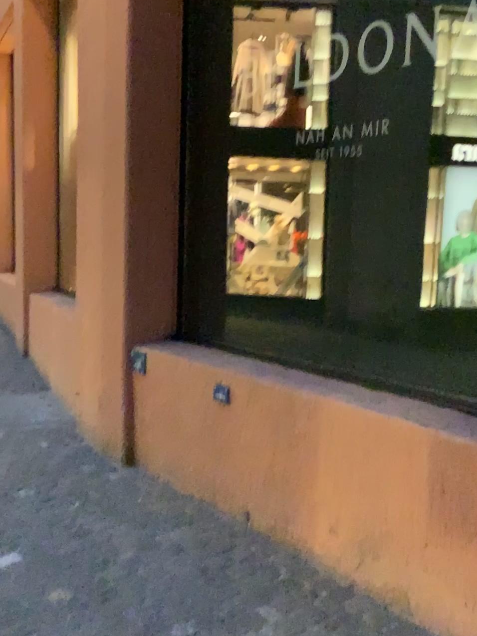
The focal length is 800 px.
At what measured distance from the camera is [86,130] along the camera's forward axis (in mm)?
4415

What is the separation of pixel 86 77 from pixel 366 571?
9.81ft

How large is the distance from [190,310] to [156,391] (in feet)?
1.69

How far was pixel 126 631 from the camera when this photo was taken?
2.51 metres

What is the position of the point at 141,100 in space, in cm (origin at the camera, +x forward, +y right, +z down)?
(398, -48, -109)

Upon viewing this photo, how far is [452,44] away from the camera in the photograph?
2746mm

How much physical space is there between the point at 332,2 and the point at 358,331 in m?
1.33

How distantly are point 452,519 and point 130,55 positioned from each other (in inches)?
106

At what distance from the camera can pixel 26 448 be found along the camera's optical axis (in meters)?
4.38

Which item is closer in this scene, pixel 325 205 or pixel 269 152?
pixel 325 205

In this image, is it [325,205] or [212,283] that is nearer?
[325,205]

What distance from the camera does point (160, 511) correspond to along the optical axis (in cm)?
355

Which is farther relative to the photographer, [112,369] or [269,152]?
[112,369]

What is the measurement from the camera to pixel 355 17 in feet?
10.2

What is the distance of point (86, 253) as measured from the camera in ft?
14.8

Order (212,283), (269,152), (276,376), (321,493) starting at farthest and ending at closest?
(212,283) → (269,152) → (276,376) → (321,493)

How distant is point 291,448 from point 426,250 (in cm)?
91

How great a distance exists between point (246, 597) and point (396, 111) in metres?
1.83

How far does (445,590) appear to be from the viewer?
97.7 inches

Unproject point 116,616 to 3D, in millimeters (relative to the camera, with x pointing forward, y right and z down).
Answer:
(2608, -404, 984)

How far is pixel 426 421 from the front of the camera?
2.58 metres

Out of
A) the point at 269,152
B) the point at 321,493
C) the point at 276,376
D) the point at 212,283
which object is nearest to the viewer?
the point at 321,493

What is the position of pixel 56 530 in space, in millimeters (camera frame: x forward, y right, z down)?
(3336, -769, 896)
